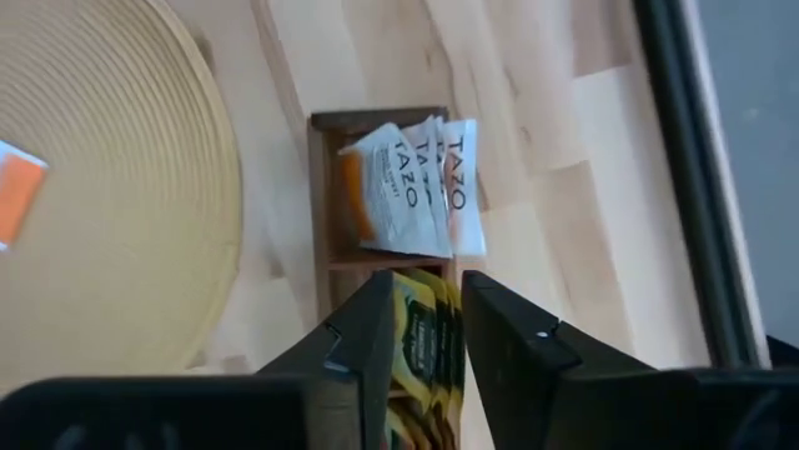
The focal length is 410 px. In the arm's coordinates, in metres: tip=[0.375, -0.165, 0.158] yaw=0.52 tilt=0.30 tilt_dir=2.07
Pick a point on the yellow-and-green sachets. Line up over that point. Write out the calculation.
Yellow-and-green sachets: at (427, 338)
Going straight down, the gripper lands at: (417, 249)
Gap right in the picture ≈ 0.005 m
Gap up in the picture ≈ -0.044 m
Picture right, in the arm's axes = (cos(yaw), sin(yaw)) = (cos(0.52), sin(0.52)) = (0.868, 0.497)
Picture up, in the arm's axes = (-sin(yaw), cos(yaw)) = (-0.497, 0.868)
Move = gap right * picture right + gap up * picture up = 0.005 * (0.868, 0.497) + (-0.044) * (-0.497, 0.868) = (0.026, -0.036) m
Target = tip + move = (0.375, -0.165) + (0.026, -0.036) = (0.401, -0.201) m
Length of the move = sqrt(0.026^2 + (-0.036)^2) = 0.044 m
Already lined up (within 0.02 m)? 0.044 >= 0.02, so no
